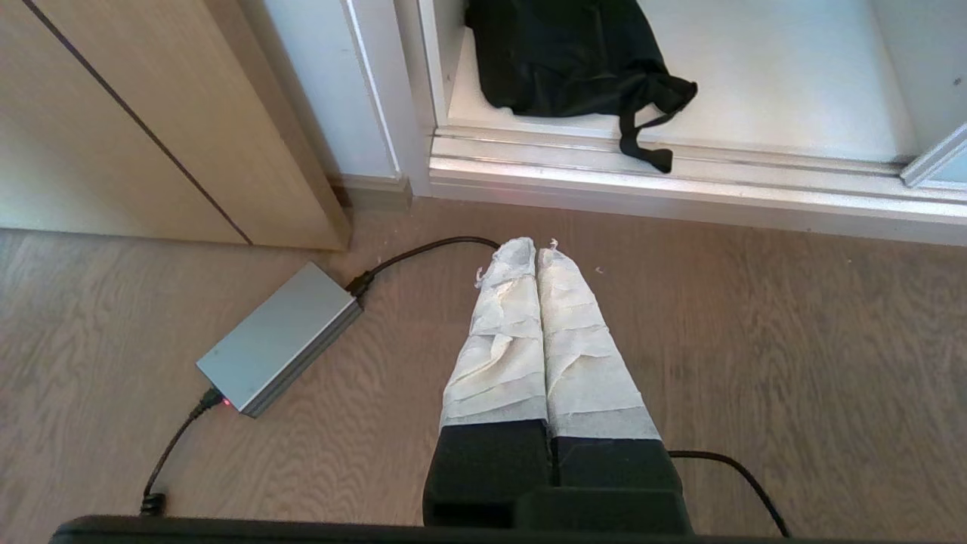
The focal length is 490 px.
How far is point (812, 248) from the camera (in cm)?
81.9
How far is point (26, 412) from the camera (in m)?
0.726
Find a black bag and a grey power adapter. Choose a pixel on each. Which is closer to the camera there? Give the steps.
Black bag: pixel (569, 55), depth: about 81.0 cm
Grey power adapter: pixel (260, 357), depth: about 69.2 cm
Comparison: 69.2 < 81.0
Answer: grey power adapter
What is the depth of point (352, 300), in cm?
72.4
